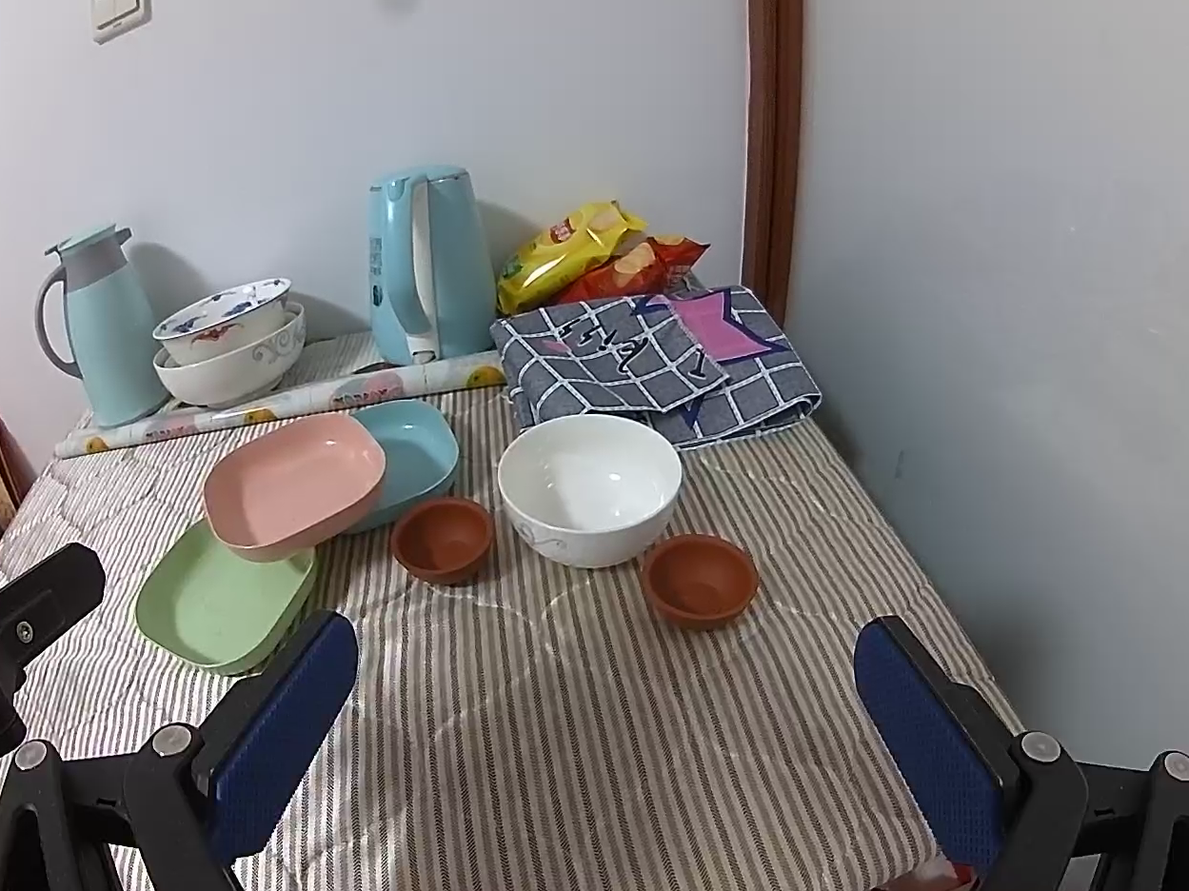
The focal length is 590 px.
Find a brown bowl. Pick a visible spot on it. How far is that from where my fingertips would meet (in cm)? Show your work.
Where the fingertips would meet: pixel (611, 610), depth ~ 12.9 cm
Brown bowl: pixel (698, 580), depth ~ 37.1 cm
Ahead = object depth - fingertip depth = 37.1 - 12.9 = 24.2 cm
Right of the fingertips ~ 5.8 cm
Down from the fingertips ~ 4.9 cm
Straight-line distance = sqrt(ahead**2 + right**2 + down**2) = sqrt(24.2**2 + 5.8**2 + 4.9**2) = 25.4 cm
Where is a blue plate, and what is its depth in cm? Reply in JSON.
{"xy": [417, 442], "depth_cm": 49.9}
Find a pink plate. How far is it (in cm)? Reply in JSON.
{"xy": [290, 489], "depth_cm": 41.2}
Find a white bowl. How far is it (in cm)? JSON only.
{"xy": [586, 485], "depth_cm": 43.1}
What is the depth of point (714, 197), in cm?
72.7
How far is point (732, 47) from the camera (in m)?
0.606
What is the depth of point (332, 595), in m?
0.375
